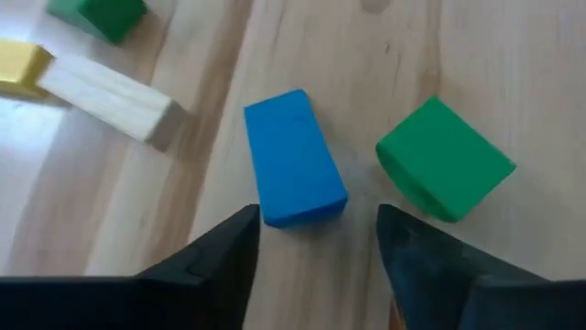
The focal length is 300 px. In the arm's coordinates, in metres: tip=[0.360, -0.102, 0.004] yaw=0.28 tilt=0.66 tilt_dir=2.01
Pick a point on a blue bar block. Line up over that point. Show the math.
Blue bar block: pixel (293, 170)
Spot straight below the gripper: (322, 219)
Gap right in the image ~ -0.011 m
Gap up in the image ~ 0.018 m
Image right, in the arm's axes = (cos(yaw), sin(yaw)) = (cos(0.28), sin(0.28)) = (0.961, 0.276)
Image up, in the arm's axes = (-sin(yaw), cos(yaw)) = (-0.276, 0.961)
Move = gap right * image right + gap up * image up = -0.011 * (0.961, 0.276) + 0.018 * (-0.276, 0.961) = (-0.016, 0.014) m
Goal = tip + move = (0.360, -0.102) + (-0.016, 0.014) = (0.344, -0.088) m
Length of the move = sqrt((-0.016)**2 + 0.014**2) = 0.021 m
Lined up before moving (within 0.02 m)? 0.021 >= 0.02, so no
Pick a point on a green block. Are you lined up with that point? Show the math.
Green block: pixel (443, 170)
Spot straight below the gripper: (322, 219)
Gap right in the image ~ 0.043 m
Gap up in the image ~ 0.017 m
Image right, in the arm's axes = (cos(yaw), sin(yaw)) = (cos(0.28), sin(0.28)) = (0.961, 0.276)
Image up, in the arm's axes = (-sin(yaw), cos(yaw)) = (-0.276, 0.961)
Move = gap right * image right + gap up * image up = 0.043 * (0.961, 0.276) + 0.017 * (-0.276, 0.961) = (0.037, 0.028) m
Goal = tip + move = (0.360, -0.102) + (0.037, 0.028) = (0.397, -0.074) m
Length of the move = sqrt(0.037**2 + 0.028**2) = 0.046 m
Lined up (within 0.02 m)? 0.046 >= 0.02, so no
